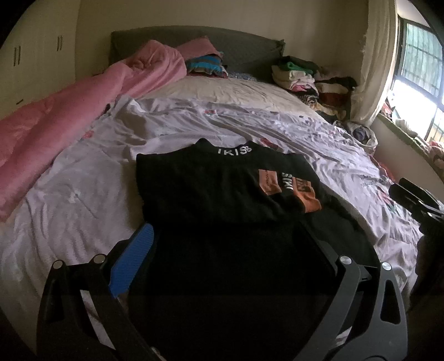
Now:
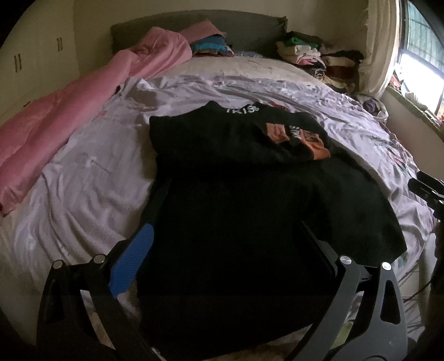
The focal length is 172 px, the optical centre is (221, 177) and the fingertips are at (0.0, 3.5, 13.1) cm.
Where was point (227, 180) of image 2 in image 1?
[216, 241]
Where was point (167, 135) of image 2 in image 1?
[154, 179]
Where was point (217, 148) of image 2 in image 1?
[208, 202]
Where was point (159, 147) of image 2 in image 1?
[145, 195]
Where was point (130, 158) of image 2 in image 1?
[115, 202]
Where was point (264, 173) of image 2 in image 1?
[254, 233]
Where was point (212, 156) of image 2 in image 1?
[201, 215]
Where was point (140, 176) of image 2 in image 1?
[126, 226]
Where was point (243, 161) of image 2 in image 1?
[234, 221]
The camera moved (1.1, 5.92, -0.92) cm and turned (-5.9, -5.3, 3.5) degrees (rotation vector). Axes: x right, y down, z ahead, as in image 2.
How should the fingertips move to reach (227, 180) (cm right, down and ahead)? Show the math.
Same point in image 1: (216, 241)
Lens distortion: too large to triangulate
Estimated depth ≈ 24.0 cm
Right of the camera ≈ 0.7 cm
Down from the camera ≈ 0.5 cm
From the fingertips = (right, down, depth) − fingertips = (0.7, 0.5, 24.0) − (0.0, 3.5, 13.1) = (0.7, -3.0, 10.9) cm
Between the fingers? no
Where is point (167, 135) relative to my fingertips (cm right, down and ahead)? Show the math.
Same point in image 1: (154, 179)
Lens distortion: too large to triangulate
Estimated depth ≈ 29.9 cm
Right of the camera ≈ -10.1 cm
Down from the camera ≈ -7.7 cm
From the fingertips = (right, down, depth) − fingertips = (-10.1, -7.7, 29.9) − (0.0, 3.5, 13.1) = (-10.1, -11.2, 16.8) cm
Between the fingers? no
